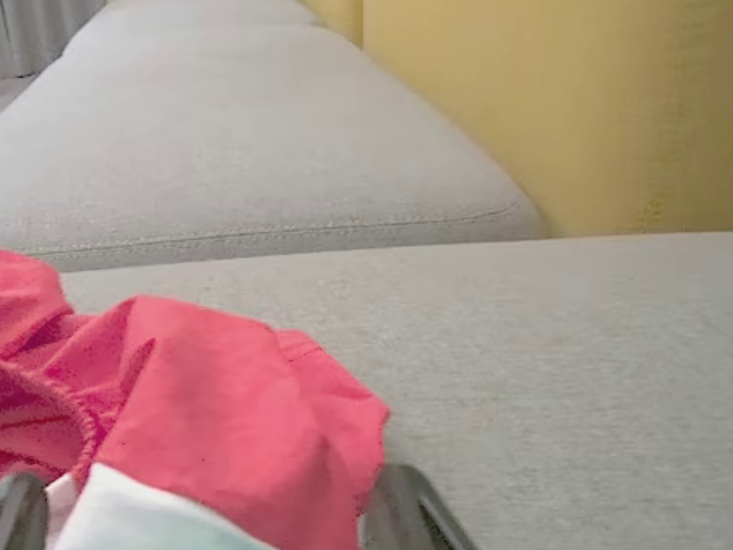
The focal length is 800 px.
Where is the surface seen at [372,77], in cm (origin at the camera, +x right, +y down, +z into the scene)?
(0.1, -23.6, 105.8)

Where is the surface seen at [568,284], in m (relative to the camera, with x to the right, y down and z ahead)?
(0.094, 0.007, 0.415)

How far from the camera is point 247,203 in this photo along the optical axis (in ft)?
2.12

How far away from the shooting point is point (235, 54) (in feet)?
3.94

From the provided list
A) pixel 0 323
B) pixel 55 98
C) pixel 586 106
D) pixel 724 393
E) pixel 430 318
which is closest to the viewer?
pixel 0 323

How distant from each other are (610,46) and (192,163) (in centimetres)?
32.7

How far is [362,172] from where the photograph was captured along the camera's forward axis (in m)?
0.70

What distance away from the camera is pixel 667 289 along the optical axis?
414mm

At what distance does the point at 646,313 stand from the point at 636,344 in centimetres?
3.4

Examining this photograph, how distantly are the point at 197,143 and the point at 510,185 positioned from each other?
0.27 metres

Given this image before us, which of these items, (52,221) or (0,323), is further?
(52,221)

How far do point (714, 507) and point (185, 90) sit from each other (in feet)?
2.65

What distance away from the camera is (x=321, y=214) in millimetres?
644

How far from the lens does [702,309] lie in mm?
392

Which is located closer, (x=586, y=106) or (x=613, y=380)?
(x=613, y=380)

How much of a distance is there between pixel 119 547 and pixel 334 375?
3.97 inches

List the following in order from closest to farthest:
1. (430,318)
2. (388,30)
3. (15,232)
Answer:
(430,318), (15,232), (388,30)

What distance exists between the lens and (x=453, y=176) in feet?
2.35

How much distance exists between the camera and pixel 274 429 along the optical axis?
20.0 cm

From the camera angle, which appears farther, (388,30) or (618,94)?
(388,30)

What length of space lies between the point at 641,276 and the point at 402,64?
923mm

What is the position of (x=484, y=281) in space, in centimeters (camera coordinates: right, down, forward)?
(5.6, 0.5, 41.7)

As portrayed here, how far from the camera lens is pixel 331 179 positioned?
0.68 meters
